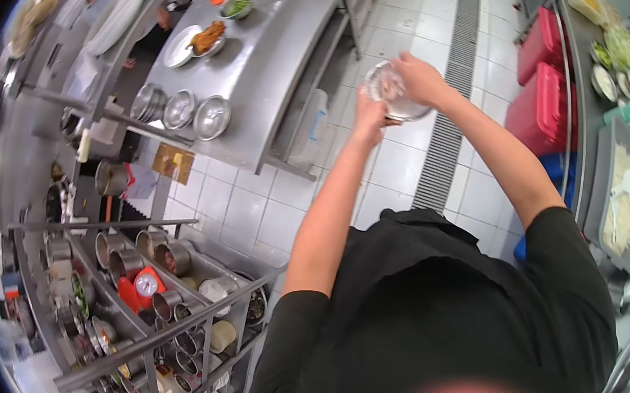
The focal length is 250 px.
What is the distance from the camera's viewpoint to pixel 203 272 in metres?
1.20

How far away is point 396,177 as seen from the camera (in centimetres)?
149.6

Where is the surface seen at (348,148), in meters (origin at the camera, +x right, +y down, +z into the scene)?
(0.058, -0.084, 0.424)

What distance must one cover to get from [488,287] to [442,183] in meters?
1.39

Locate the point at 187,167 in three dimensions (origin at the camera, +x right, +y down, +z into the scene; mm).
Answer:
(-1116, -252, 1944)

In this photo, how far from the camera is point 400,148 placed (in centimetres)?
147.3

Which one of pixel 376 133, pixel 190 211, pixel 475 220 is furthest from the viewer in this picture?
pixel 190 211

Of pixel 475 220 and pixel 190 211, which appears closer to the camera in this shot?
pixel 475 220

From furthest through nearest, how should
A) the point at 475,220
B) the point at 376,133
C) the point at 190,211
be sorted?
the point at 190,211, the point at 475,220, the point at 376,133

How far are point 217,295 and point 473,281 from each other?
1.22 meters

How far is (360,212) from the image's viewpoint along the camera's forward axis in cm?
153.3

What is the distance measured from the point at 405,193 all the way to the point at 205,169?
154.7 centimetres

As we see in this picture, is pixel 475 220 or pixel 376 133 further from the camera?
pixel 475 220

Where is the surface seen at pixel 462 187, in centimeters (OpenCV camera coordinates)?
(92.8, -6.1, 136.9)

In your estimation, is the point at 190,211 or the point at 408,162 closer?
the point at 408,162

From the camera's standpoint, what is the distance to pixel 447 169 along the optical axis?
140.6cm

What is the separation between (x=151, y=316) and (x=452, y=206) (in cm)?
172.6

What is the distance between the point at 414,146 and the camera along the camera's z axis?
1460 mm

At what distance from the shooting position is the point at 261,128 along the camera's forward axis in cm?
79.1

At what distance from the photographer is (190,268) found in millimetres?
1223

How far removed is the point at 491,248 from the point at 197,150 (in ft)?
5.29

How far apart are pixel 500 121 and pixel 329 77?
46.15 inches

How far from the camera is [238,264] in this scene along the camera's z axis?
150.7 centimetres
